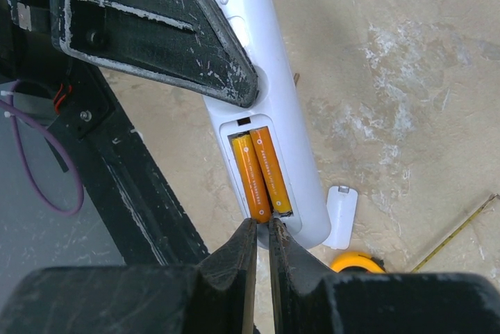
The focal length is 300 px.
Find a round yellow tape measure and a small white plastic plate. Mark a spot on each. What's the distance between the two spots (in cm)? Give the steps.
Round yellow tape measure: pixel (353, 261), depth ≈ 27.3 cm
Small white plastic plate: pixel (342, 197), depth ≈ 28.4 cm
Difference across the image ≈ 5.7 cm
Depth difference = 28.4 - 27.3 = 1.1 cm
Distance = sqrt(difference across the image^2 + depth difference^2) = sqrt(5.7^2 + 1.1^2) = 5.8 cm
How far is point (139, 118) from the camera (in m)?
0.358
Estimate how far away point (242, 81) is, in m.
0.119
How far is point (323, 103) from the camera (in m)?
0.294
